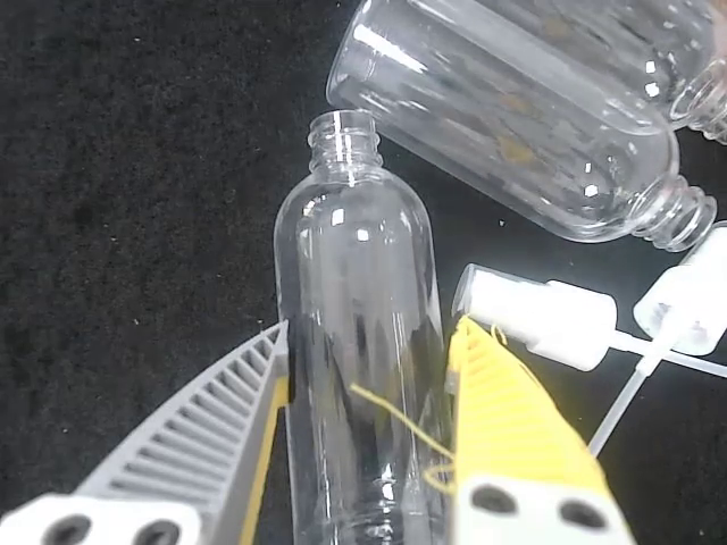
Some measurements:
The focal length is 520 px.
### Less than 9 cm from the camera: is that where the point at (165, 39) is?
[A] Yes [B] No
[B] No

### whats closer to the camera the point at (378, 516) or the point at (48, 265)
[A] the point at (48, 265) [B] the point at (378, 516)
[B] the point at (378, 516)

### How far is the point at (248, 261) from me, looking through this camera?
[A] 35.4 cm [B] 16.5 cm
[B] 16.5 cm

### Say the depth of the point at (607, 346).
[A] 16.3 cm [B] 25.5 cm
[A] 16.3 cm

